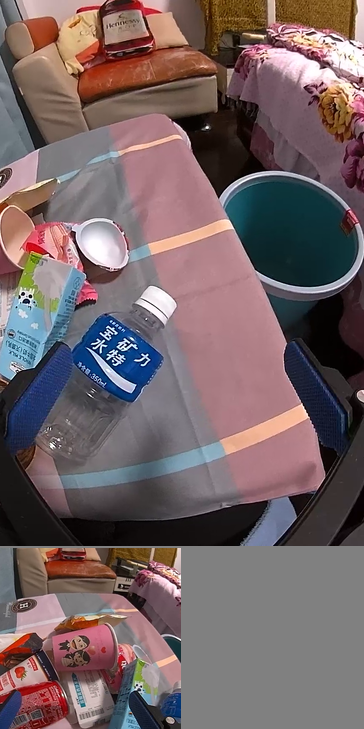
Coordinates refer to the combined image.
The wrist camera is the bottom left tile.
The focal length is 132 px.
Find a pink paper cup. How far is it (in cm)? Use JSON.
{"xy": [84, 649], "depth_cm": 17.1}
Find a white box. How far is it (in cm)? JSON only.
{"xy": [90, 698], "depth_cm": 18.8}
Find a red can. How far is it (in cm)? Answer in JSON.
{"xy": [39, 705], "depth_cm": 14.1}
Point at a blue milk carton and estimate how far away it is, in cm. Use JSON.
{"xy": [122, 716], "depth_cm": 14.5}
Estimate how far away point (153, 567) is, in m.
0.661
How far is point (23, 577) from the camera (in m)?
0.896
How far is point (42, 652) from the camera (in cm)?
19.2
